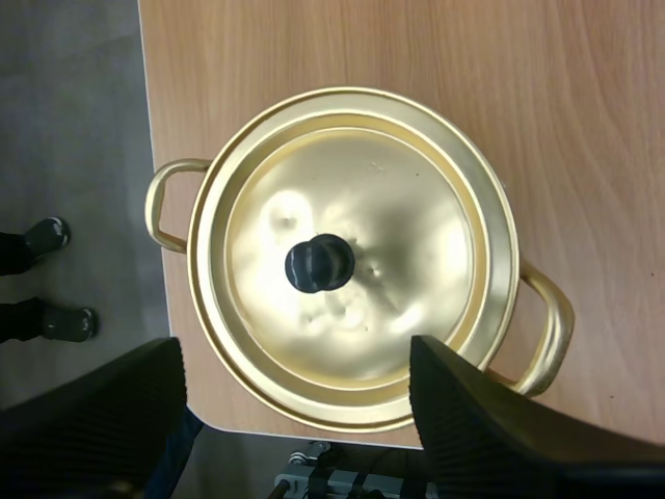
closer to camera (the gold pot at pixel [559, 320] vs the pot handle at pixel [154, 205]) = gold pot
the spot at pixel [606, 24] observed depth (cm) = 21.8
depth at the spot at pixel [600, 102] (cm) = 22.2
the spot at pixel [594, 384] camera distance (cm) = 23.2
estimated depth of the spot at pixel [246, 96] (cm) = 29.2
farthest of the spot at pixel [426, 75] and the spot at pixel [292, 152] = spot at pixel [426, 75]
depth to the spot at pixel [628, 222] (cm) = 22.1
